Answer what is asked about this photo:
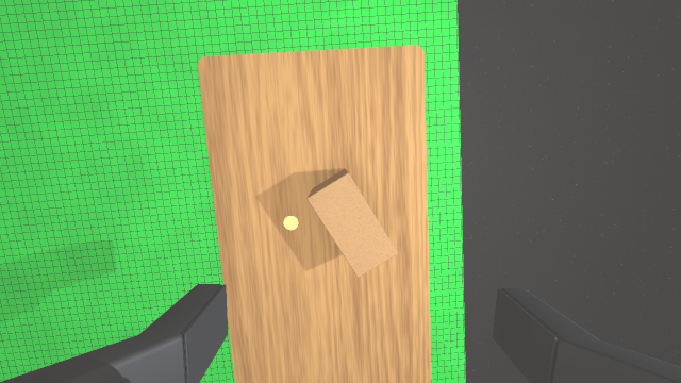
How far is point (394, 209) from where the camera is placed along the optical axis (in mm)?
415

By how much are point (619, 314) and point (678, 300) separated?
0.266 m

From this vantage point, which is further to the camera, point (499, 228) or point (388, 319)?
point (499, 228)

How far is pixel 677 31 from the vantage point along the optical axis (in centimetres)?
113.8

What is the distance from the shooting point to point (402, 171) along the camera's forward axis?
408mm

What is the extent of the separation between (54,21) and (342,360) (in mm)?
606

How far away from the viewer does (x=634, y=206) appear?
1226mm

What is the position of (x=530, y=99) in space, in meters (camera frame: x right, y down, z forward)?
(0.757, -0.367, 1.157)

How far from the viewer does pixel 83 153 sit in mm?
396

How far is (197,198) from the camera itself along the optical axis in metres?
0.408

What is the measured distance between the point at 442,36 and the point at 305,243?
0.339m

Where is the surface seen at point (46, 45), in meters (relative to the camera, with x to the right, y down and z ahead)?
(-0.382, -0.190, 0.377)

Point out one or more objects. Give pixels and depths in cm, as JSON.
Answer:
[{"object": "box", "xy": [351, 222], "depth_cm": 31.7}, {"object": "coin", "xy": [291, 222], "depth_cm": 41.1}]

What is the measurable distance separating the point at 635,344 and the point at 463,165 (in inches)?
45.47

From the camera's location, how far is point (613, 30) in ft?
3.712

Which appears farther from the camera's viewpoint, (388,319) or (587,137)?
(587,137)

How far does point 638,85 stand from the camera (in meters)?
1.161

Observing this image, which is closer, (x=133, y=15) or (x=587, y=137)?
(x=133, y=15)
